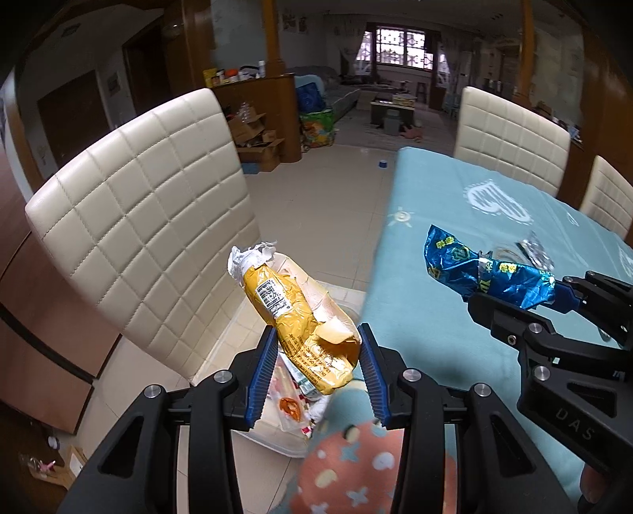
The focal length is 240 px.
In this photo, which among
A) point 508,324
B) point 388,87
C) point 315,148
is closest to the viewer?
point 508,324

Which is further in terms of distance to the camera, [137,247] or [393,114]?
[393,114]

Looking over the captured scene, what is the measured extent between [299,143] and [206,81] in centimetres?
117.6

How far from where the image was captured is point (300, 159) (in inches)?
86.40

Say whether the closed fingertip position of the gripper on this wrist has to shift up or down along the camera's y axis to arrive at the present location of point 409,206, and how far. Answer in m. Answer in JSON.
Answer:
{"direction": "up", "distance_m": 0.132}

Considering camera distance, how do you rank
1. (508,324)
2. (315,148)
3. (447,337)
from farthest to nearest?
(315,148) > (447,337) > (508,324)

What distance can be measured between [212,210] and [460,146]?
0.66 m

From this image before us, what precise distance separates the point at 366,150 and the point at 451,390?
8.675ft

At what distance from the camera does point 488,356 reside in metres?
0.19

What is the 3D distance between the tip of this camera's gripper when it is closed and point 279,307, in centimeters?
2.7

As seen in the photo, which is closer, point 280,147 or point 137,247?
point 137,247

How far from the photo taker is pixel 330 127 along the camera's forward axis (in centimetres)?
231.2

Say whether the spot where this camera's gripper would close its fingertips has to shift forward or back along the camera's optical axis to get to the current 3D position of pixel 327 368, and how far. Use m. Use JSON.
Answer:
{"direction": "back", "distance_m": 0.025}

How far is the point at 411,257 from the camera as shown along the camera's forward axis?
11.19 inches

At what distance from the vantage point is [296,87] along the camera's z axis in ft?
6.81

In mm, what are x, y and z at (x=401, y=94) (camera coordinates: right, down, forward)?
(1136, -2325, 2485)

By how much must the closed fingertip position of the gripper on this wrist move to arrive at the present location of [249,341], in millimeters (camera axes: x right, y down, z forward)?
(-159, 139, 417)

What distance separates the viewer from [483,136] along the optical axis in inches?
19.17

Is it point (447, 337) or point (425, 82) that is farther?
point (425, 82)

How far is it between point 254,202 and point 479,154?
1548 millimetres

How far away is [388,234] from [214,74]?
2540 millimetres

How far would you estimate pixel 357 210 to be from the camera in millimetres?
1612

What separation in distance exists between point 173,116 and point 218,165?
5.40 inches

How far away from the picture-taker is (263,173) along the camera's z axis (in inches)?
80.83

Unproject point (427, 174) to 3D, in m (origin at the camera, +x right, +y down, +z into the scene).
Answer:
(0.224, -0.191, 0.429)

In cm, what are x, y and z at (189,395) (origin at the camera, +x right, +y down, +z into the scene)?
(-4.6, 4.5, 7.0)

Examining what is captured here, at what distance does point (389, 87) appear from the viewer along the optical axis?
12.780ft
